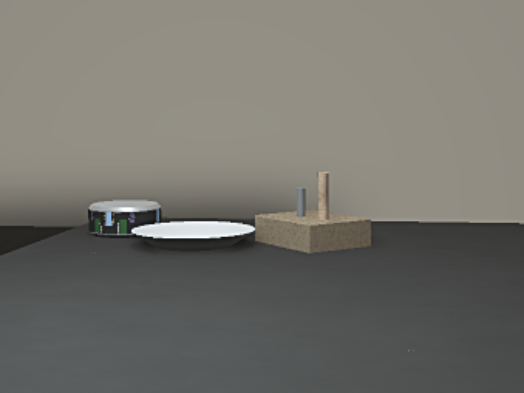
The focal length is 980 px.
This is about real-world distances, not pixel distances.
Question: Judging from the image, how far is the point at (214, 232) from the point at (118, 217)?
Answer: Approximately 0.11 meters

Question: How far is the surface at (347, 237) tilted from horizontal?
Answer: Approximately 90°

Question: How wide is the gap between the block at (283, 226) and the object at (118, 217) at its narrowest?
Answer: Approximately 0.12 meters

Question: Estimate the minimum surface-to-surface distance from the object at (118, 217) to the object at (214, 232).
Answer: Approximately 0.02 meters

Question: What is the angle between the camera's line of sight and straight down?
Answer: Approximately 84°

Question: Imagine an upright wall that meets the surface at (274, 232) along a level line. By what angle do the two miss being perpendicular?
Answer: Approximately 90°

